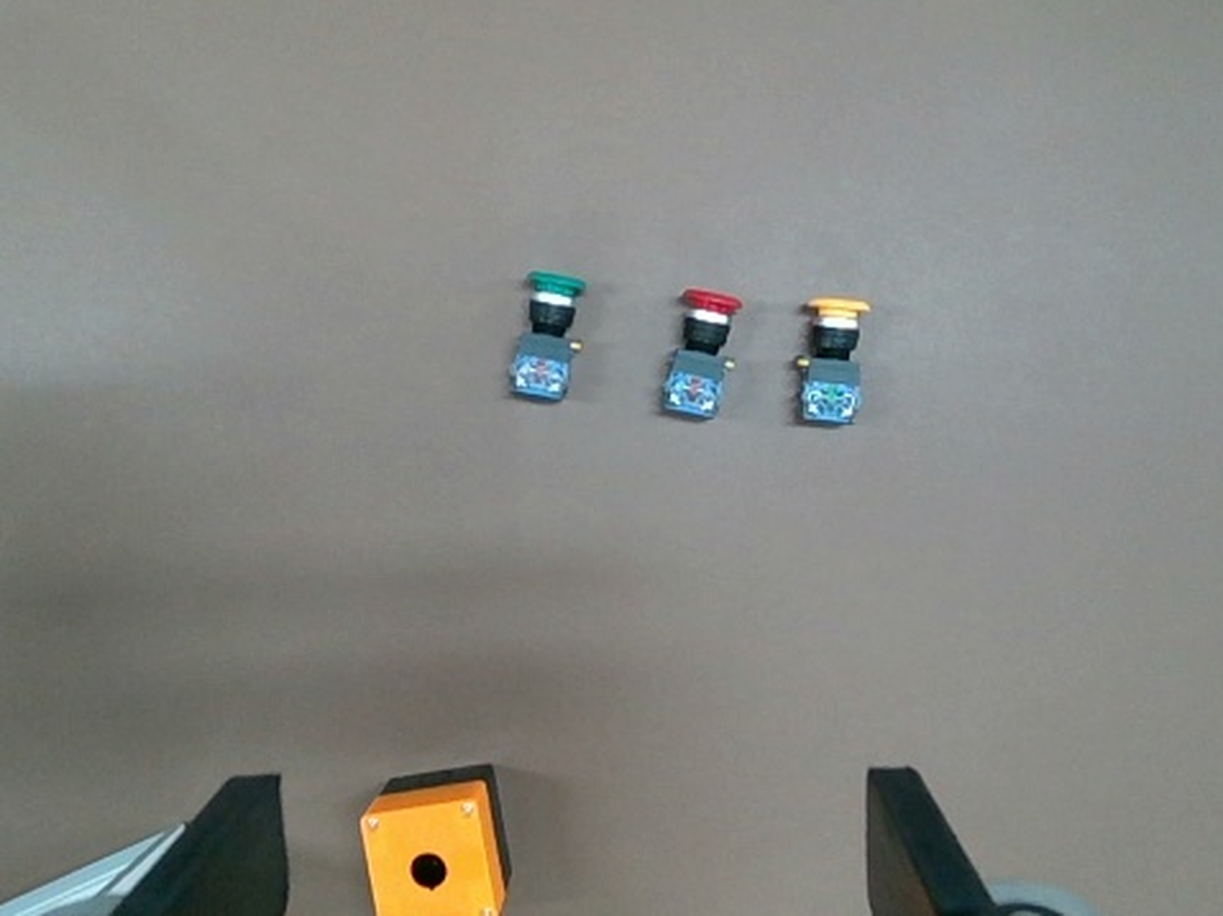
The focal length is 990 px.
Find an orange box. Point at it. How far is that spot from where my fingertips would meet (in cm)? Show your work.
Where the fingertips would meet: at (575, 789), depth ≈ 16.4 cm
Orange box: at (433, 832), depth ≈ 58.6 cm
Forward = object depth - fingertip depth = 58.6 - 16.4 = 42.2 cm
Right of the fingertips ≈ -11.2 cm
Down from the fingertips ≈ 18.0 cm
Distance = √(forward² + right² + down²) = √(42.2² + (-11.2)² + 18.0²) = 47.2 cm
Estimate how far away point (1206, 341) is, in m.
0.632
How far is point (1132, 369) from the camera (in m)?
0.633
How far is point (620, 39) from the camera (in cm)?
63.8
